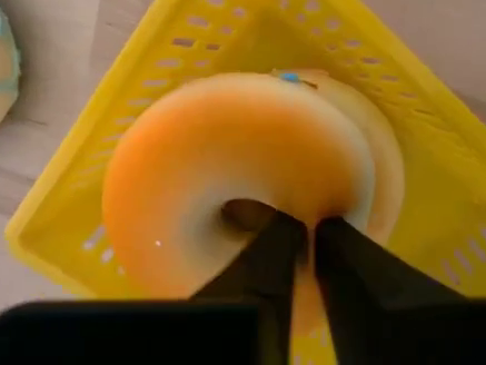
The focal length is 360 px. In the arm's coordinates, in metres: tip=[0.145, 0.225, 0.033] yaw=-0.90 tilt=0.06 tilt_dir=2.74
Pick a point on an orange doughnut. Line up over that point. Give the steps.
Orange doughnut: at (243, 176)
Spot straight below the gripper: (305, 161)
Gap right in the image ≈ -0.017 m
Gap up in the image ≈ 0.020 m (as if seen from straight overhead; perspective puts the point's pixel below the landing spot)
Image right, in the arm's axes = (cos(yaw), sin(yaw)) = (cos(-0.90), sin(-0.90)) = (0.622, -0.783)
Image up, in the arm's axes = (-sin(yaw), cos(yaw)) = (0.783, 0.622)
Move = gap right × image right + gap up × image up = -0.017 × (0.622, -0.783) + 0.020 × (0.783, 0.622) = (0.005, 0.026) m
Target = tip + move = (0.145, 0.225) + (0.005, 0.026) = (0.150, 0.251) m
Distance to move = √(0.005² + 0.026²) = 0.026 m
Lined up before moving (within 0.02 m)? 0.026 ≥ 0.02, so no
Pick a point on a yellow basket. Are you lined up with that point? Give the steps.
Yellow basket: at (454, 197)
Spot straight below the gripper: (305, 161)
Gap right in the image ≈ 0.063 m
Gap up in the image ≈ -0.013 m
Image right, in the arm's axes = (cos(yaw), sin(yaw)) = (cos(-0.90), sin(-0.90)) = (0.622, -0.783)
Image up, in the arm's axes = (-sin(yaw), cos(yaw)) = (0.783, 0.622)
Move = gap right × image right + gap up × image up = 0.063 × (0.622, -0.783) + (-0.013) × (0.783, 0.622) = (0.029, -0.057) m
Target = tip + move = (0.145, 0.225) + (0.029, -0.057) = (0.174, 0.168) m
Distance to move = √(0.029² + (-0.057)²) = 0.064 m
Lined up (within 0.02 m)? 0.064 ≥ 0.02, so no
